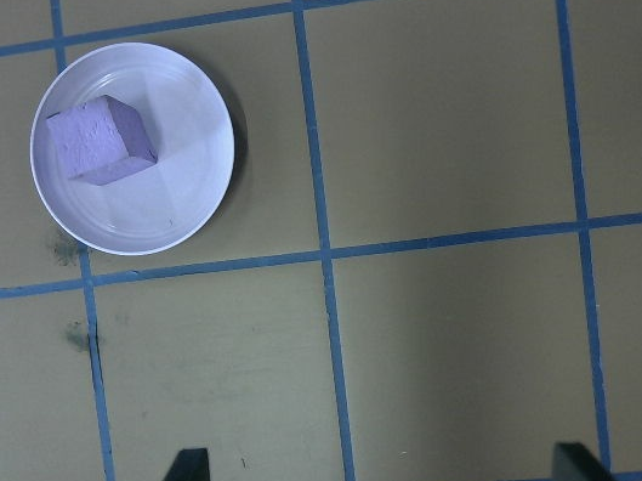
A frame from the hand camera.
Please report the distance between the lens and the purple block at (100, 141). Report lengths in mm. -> 490 millimeters
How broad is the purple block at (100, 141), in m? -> 0.084 meters
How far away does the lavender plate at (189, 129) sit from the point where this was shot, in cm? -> 54.3 centimeters
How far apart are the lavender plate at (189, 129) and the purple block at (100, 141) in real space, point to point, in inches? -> 3.4 inches
